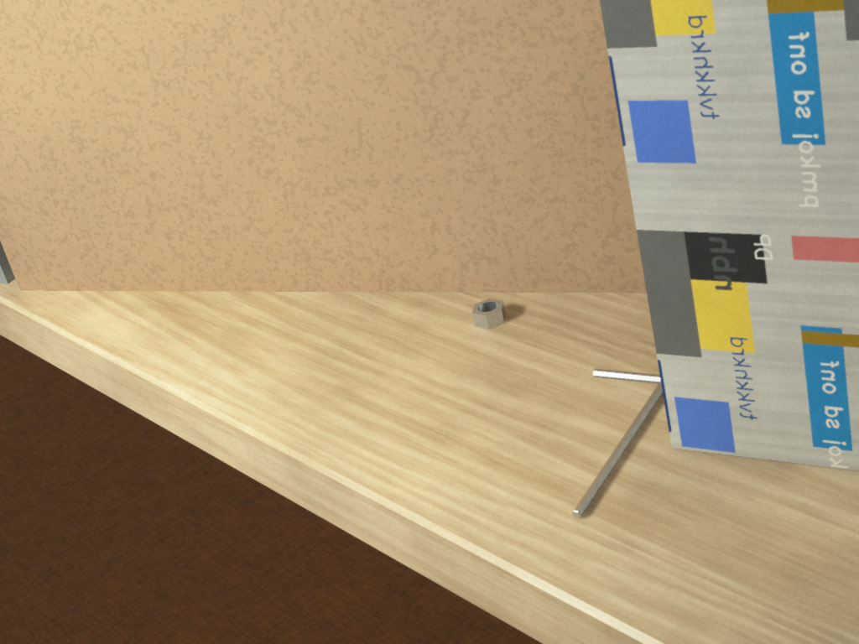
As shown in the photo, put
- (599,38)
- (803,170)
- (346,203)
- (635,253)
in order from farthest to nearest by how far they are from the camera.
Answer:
(346,203) → (635,253) → (599,38) → (803,170)

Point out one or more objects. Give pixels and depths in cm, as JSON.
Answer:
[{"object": "nut", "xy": [489, 314], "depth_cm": 59.9}]

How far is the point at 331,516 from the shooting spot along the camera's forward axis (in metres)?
0.549

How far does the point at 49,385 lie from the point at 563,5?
2211 mm

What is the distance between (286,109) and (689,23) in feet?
0.825

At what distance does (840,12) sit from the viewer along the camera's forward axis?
0.388 meters

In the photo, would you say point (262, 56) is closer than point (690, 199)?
No

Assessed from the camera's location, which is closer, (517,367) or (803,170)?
(803,170)

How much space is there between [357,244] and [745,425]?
22.9 centimetres

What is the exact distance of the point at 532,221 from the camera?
1.979 ft

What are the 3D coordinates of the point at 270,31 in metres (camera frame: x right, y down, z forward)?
(-0.068, -0.124, 0.604)

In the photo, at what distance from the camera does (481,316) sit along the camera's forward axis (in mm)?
601

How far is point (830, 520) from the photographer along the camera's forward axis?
44.7 centimetres

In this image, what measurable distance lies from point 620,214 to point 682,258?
133mm

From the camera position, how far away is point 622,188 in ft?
1.897

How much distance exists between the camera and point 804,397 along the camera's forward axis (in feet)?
1.508

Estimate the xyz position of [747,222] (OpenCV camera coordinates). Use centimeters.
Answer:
(9.8, -3.1, 43.6)

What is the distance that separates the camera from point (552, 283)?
616mm
